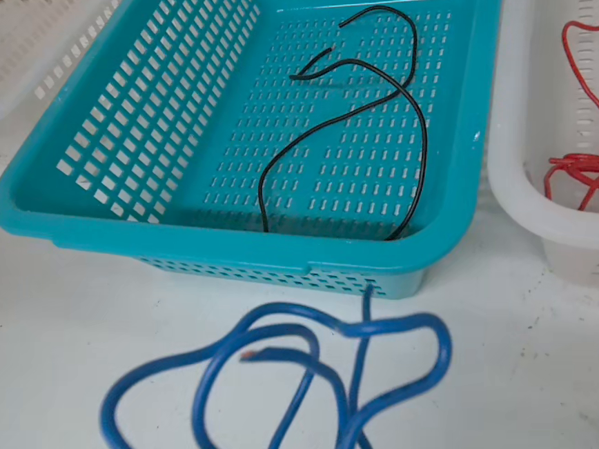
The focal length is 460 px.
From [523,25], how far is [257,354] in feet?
0.738

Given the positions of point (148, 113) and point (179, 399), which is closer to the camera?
point (179, 399)

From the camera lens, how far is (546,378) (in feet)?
0.750

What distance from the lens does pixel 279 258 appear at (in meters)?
0.196

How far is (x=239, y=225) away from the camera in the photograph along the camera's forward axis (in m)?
0.352

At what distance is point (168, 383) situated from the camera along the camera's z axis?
30.0 centimetres

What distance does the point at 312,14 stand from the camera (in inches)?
18.58

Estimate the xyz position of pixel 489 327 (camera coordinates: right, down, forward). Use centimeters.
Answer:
(11.0, 5.5, 25.3)

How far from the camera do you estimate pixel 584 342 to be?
0.232 m

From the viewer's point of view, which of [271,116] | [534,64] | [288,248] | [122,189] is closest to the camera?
[288,248]

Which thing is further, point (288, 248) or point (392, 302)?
point (392, 302)

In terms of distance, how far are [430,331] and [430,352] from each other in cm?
1.2

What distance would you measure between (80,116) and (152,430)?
191mm

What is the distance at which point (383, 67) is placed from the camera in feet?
1.301

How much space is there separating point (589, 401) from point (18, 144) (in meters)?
0.413

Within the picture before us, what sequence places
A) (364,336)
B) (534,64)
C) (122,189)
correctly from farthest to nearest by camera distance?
(122,189) > (364,336) > (534,64)

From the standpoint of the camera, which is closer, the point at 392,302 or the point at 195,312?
the point at 392,302

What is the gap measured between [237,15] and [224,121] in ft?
0.330

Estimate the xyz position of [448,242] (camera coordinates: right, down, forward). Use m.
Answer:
(0.058, 0.007, 0.172)

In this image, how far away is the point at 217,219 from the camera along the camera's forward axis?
362 millimetres

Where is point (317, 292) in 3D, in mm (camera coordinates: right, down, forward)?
(14, 42, 300)

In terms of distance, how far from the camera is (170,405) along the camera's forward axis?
0.291m

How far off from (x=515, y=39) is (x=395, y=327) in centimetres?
15.5
